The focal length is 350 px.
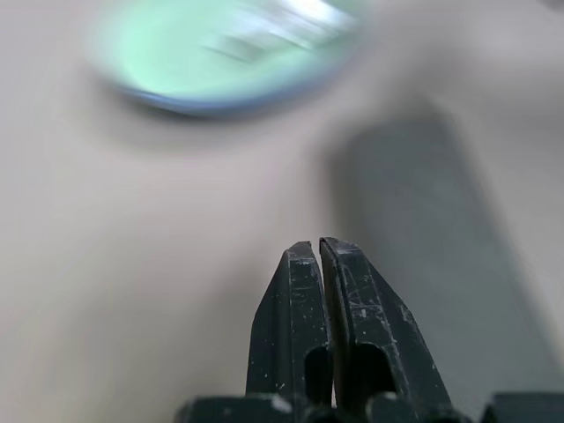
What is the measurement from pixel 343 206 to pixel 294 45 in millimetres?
133

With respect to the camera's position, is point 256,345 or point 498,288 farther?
point 498,288

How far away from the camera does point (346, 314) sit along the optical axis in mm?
67

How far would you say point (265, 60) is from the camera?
0.757 ft

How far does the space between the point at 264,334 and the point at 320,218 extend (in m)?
0.102

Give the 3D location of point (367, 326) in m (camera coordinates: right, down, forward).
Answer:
(0.016, 0.021, 0.065)

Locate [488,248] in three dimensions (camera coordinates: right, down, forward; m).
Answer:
(0.085, 0.015, 0.141)

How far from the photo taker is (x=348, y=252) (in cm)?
8.3

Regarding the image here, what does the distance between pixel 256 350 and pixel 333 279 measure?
2.4 cm

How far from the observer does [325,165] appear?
18.3 centimetres

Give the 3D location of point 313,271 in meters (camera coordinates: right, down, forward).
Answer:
(0.007, 0.013, 0.077)

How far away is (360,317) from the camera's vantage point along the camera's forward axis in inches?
2.61

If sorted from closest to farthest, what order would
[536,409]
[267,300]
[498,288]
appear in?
[536,409] < [267,300] < [498,288]

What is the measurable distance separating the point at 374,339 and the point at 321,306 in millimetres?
12

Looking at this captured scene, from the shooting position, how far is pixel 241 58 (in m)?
0.237

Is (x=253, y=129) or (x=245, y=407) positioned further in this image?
(x=253, y=129)

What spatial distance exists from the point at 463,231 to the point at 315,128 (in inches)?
3.83

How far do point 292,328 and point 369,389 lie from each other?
1.8cm

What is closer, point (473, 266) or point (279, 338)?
point (279, 338)

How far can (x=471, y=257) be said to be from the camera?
0.139 metres

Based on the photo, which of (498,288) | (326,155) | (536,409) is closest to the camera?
(536,409)

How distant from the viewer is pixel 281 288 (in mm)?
74

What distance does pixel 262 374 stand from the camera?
0.059 m
